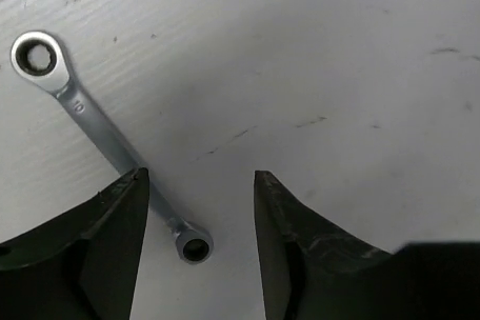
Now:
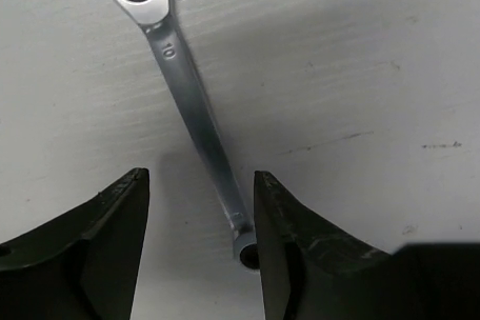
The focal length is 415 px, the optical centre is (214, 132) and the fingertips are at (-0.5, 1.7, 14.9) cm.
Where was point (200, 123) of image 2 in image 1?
[122, 155]
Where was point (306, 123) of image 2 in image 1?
[204, 133]
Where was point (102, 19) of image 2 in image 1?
[17, 95]
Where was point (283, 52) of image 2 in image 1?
[169, 84]
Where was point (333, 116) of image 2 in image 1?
[222, 122]
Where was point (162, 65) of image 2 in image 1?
[76, 119]
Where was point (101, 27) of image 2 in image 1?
[18, 101]
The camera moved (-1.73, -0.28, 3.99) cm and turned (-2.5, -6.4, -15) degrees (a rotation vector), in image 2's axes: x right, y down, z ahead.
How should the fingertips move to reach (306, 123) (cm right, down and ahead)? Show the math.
Same point in image 1: (204, 133)
Lens distortion: small
With the camera's turn undone = (204, 133) rotated by (2.5, 6.4, 15) degrees = (252, 118)
Shift in x = 252 - 306 = -54 px
Pixels from centre = 252 - 214 = 38 px
Depth = (focal length * move right - pixels from centre * move ahead) / shift = (415 * (-1.73) - 38 * 3.99) / (-54) = (-717.95 - 151.62) / (-54) = -869.57 / (-54) = 16.1 cm
Right of the camera = (x - centre x) * depth / focal length = (306 - 214) * 16.1 / 415 = 3.6 cm
Down from the camera = (y - centre y) * depth / focal length = (123 - 132) * 16.1 / 415 = -0.3 cm
Offset = (right, down, depth) - fingertips = (3.6, -0.3, 16.1) - (-0.5, 1.7, 14.9) = (4.1, -2.0, 1.2) cm
Would closing now pinch that exact spot? no
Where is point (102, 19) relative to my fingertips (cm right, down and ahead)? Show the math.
Same point in image 1: (17, 95)
Lens distortion: small
With the camera's turn undone = (17, 95) rotated by (2.5, 6.4, 15) degrees = (87, 37)
Shift in y = 37 - 19 = 18 px
Pixels from centre = 37 - 132 = -95 px
Depth = (focal length * move down - pixels from centre * move ahead) / shift = (415 * (-0.28) - (-95) * 3.99) / 18 = (-116.2 - (-379.05)) / 18 = 262.85 / 18 = 14.6 cm
Right of the camera = (x - centre x) * depth / focal length = (102 - 214) * 14.6 / 415 = -3.9 cm
Down from the camera = (y - centre y) * depth / focal length = (19 - 132) * 14.6 / 415 = -4.0 cm
Offset = (right, down, depth) - fingertips = (-3.9, -4.0, 14.6) - (-0.5, 1.7, 14.9) = (-3.4, -5.7, -0.3) cm
Would closing now pinch that exact spot? no
